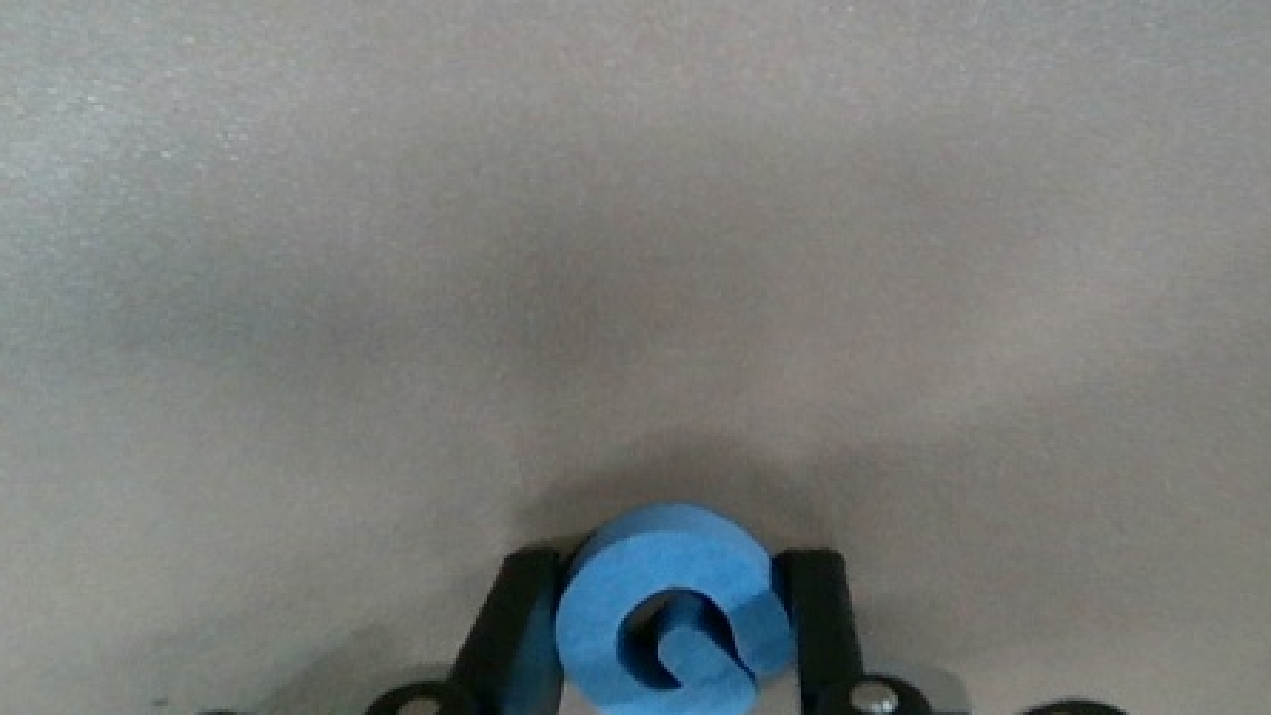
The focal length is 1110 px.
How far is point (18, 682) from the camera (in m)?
0.160
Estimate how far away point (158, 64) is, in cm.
14.4
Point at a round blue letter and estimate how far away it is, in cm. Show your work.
Pixel: (673, 628)
Opposite edges: (592, 539), (753, 700)
Size in the image = sqrt((753 - 592)^2 + (700 - 539)^2) = 228 px
True size: about 3.1 cm
Depth = focal length * true size / size in the image = 1110 * 3.1 / 228 = 15.1 cm
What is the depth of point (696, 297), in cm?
14.9
